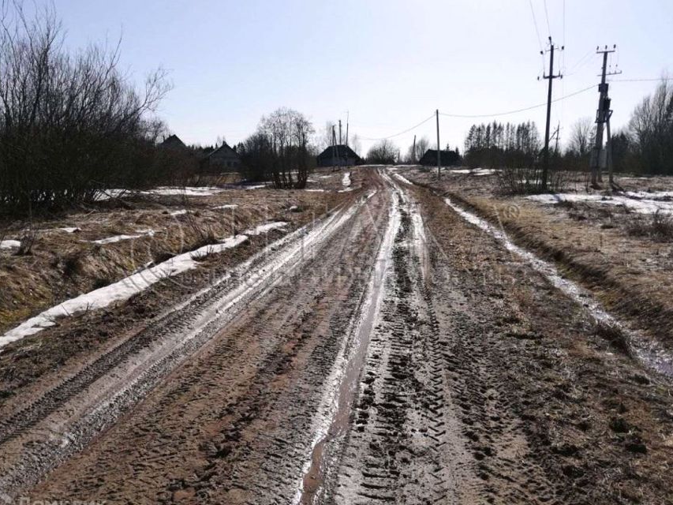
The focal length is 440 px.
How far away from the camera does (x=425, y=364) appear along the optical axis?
4.21 metres

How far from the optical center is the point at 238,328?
16.9 feet

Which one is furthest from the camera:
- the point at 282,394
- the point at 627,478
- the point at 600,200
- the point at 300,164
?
the point at 300,164

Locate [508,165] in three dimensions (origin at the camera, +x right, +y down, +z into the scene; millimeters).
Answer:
(9490, -4809, 24556)

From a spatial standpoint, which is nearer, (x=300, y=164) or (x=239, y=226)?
(x=239, y=226)

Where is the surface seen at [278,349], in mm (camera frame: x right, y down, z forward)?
(-595, 995, 4538)

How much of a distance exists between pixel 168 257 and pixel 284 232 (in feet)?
13.8

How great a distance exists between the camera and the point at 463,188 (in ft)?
92.6

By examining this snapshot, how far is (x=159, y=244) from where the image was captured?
31.3 ft

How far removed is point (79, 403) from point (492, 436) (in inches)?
123

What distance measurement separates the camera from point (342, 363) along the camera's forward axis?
13.9ft

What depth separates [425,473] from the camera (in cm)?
270

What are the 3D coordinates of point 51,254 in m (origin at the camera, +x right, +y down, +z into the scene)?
(-4.70, 0.03, 7.32)

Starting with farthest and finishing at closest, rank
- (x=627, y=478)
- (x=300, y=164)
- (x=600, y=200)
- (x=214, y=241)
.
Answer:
(x=300, y=164) → (x=600, y=200) → (x=214, y=241) → (x=627, y=478)

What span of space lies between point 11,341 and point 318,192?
24.8 metres

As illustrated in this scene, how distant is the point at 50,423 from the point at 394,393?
2583 millimetres

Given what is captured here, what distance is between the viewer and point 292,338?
4846mm

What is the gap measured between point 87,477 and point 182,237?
329 inches

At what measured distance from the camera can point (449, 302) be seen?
242 inches

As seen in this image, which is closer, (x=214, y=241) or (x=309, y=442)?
(x=309, y=442)

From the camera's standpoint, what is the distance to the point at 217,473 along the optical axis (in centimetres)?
265

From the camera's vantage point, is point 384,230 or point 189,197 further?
point 189,197

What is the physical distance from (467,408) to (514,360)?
1.11 metres
